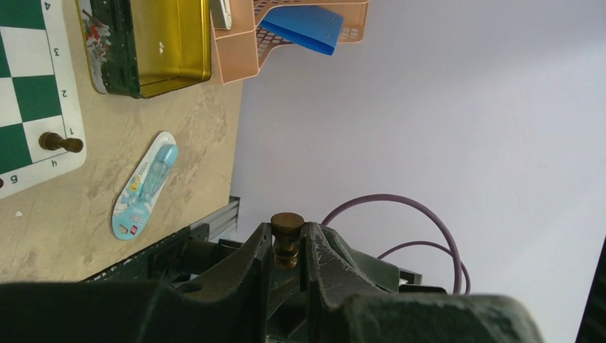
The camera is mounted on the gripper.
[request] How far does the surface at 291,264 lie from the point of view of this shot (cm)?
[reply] 13.9 cm.
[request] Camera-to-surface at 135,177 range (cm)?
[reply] 41.1 cm.
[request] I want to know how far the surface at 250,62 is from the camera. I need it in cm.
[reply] 56.2 cm.
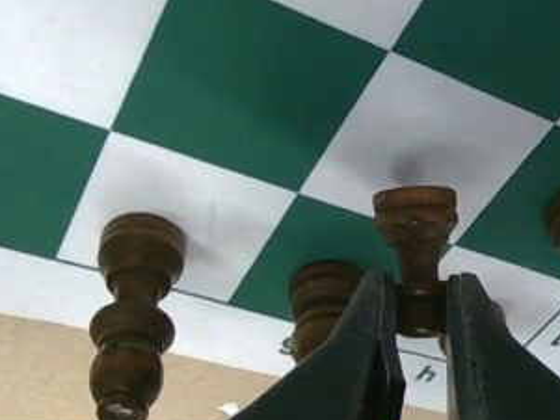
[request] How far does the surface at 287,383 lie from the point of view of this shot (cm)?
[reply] 9.4 cm.
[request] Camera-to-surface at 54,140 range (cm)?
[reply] 15.6 cm.
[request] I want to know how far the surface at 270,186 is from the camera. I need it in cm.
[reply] 16.3 cm.
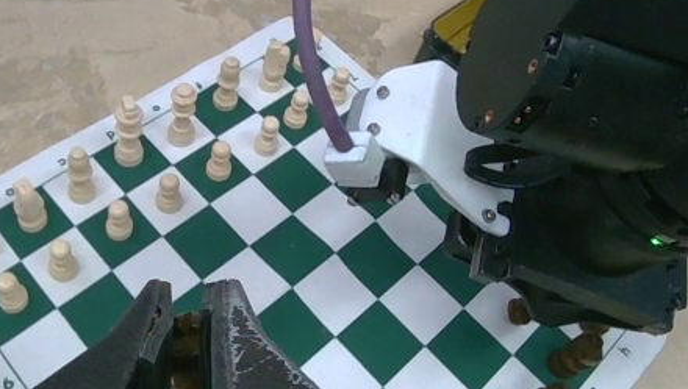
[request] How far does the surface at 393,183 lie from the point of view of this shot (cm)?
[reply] 28.5 cm.
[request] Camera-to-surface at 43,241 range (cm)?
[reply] 36.8 cm.
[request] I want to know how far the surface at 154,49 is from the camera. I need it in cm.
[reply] 47.1 cm.
